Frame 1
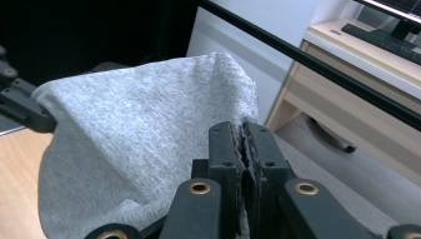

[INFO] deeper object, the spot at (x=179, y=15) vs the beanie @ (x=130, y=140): spot at (x=179, y=15)
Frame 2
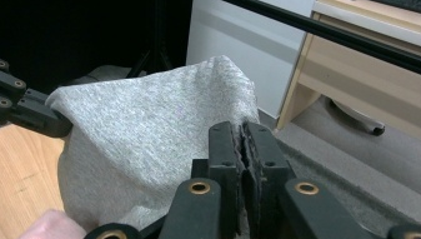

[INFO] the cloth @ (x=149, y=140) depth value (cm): 18
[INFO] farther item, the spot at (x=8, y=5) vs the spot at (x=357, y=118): spot at (x=357, y=118)
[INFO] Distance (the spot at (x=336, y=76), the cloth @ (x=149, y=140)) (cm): 126
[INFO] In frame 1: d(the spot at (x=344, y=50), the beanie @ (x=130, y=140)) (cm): 126
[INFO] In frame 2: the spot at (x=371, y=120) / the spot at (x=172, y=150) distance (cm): 176
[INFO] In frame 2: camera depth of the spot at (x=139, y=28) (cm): 170
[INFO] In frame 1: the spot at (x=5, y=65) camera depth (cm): 21
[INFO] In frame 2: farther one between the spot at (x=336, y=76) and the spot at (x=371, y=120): spot at (x=371, y=120)
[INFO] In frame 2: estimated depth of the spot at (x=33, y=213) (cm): 38
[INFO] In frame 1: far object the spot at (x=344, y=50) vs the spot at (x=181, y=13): spot at (x=181, y=13)
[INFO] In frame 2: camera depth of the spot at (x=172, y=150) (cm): 17
